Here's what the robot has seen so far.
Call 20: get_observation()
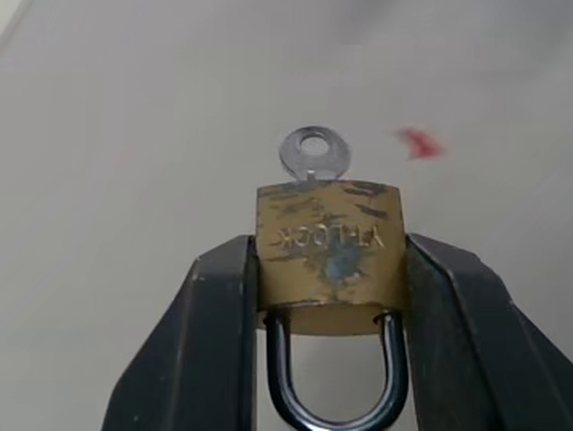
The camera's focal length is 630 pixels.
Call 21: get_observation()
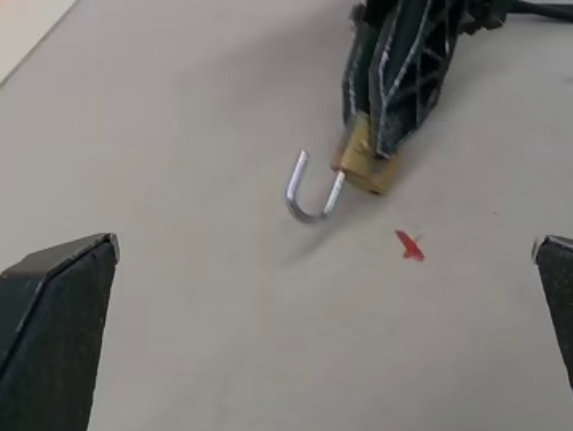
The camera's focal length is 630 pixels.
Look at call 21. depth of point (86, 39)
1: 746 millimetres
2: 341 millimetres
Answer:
2
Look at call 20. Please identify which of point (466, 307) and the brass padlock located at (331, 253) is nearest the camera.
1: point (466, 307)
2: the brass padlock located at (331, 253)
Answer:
1
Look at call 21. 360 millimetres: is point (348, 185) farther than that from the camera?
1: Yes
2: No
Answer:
2
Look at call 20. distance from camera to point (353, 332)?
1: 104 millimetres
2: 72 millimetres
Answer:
1
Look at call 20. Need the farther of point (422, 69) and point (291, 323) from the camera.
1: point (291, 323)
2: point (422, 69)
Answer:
2
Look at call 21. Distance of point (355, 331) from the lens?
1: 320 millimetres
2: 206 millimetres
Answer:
2
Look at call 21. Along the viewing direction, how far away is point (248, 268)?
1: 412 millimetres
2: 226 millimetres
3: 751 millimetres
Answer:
2
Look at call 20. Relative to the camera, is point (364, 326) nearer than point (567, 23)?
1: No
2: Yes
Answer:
2
